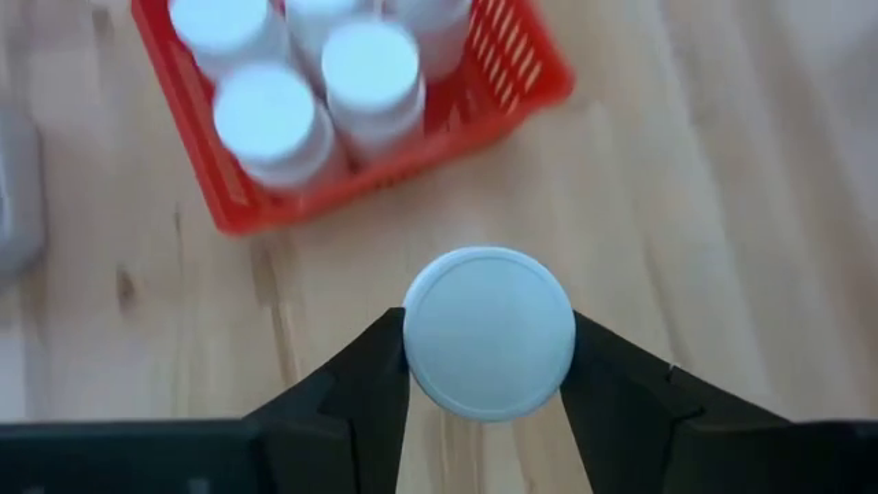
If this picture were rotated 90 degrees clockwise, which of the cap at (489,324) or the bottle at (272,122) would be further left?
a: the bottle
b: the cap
b
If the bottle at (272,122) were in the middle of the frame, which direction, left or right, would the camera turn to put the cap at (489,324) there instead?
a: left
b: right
b
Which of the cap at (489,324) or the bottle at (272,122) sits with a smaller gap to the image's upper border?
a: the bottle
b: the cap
a
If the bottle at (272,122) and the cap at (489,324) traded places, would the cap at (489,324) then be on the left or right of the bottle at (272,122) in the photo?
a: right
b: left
b
